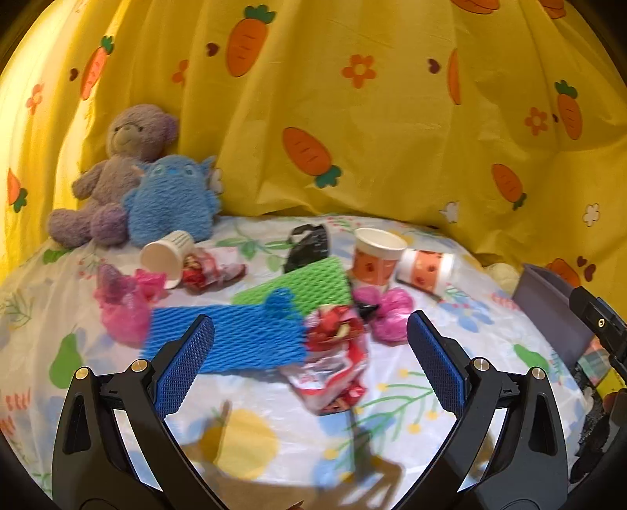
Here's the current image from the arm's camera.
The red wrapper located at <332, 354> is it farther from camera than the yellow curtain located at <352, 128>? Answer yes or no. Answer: no
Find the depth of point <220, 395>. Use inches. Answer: 6.7 in
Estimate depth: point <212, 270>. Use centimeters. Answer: 28.3 cm
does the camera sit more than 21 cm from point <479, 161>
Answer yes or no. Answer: yes
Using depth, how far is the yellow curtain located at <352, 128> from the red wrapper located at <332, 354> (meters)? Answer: 0.444 m
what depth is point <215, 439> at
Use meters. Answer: 0.130 m
